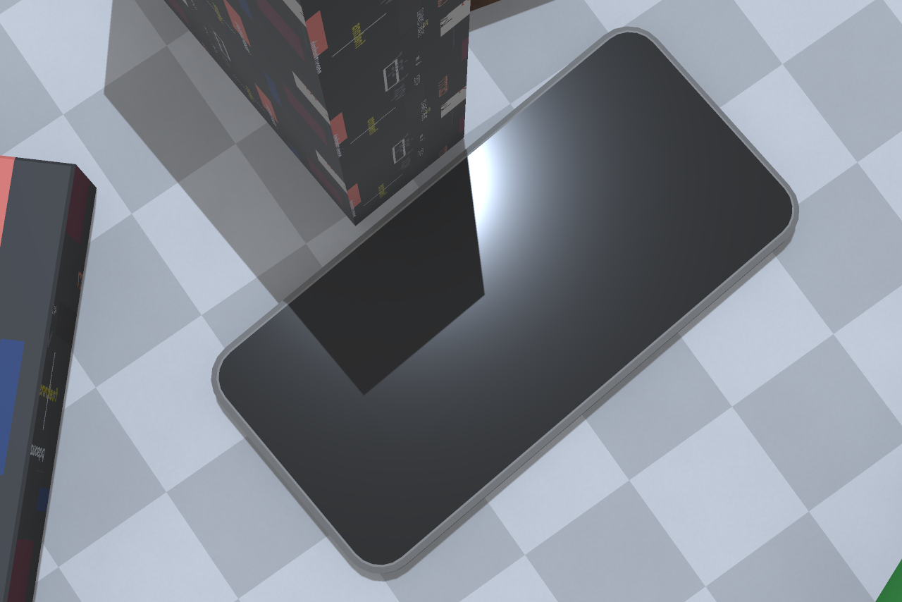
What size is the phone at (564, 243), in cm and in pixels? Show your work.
Physical span ≈ 14.0 cm
Edge pixels: (285, 482), (721, 109)
Span in the image = √((721 − 285)² + (482 − 109)²) = 574 px
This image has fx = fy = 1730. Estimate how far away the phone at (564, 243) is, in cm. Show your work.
Distance from the camera = focal length × physical span / span in the image = 1730 × 14.0 / 574 = 42.2 cm
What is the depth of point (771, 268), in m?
0.430
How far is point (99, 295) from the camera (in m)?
0.428
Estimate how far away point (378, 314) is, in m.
0.419
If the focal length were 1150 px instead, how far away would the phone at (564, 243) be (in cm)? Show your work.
Distance from the camera = focal length × physical span / span in the image = 1150 × 14.0 / 574 = 28.0 cm
